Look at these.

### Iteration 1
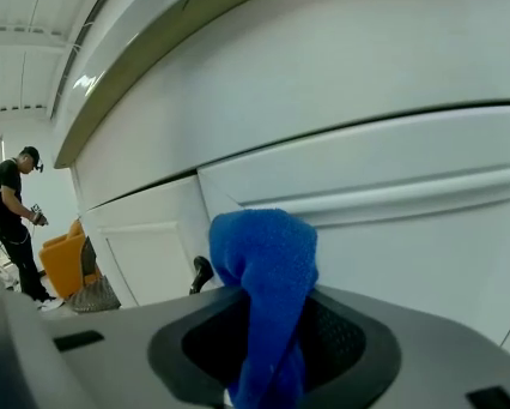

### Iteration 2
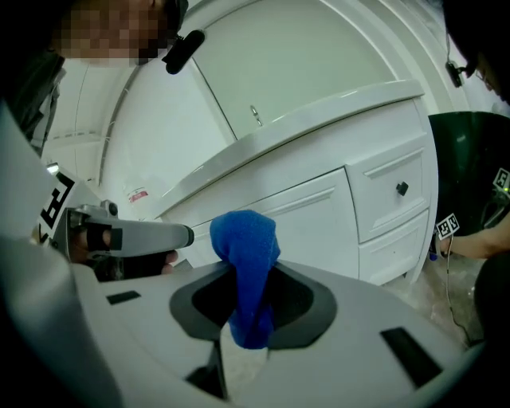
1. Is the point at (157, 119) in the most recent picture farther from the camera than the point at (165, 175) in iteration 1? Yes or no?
yes
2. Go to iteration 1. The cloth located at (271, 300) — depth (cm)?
approx. 8.2 cm
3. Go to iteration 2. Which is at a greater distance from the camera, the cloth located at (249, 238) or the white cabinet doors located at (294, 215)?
the white cabinet doors
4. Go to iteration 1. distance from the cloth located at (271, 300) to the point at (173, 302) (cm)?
approx. 4.5 cm
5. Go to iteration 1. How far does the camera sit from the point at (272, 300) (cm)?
approx. 8.2 cm
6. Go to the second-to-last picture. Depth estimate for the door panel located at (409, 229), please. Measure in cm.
approx. 7.8 cm
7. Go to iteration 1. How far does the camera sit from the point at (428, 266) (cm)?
approx. 7.7 cm
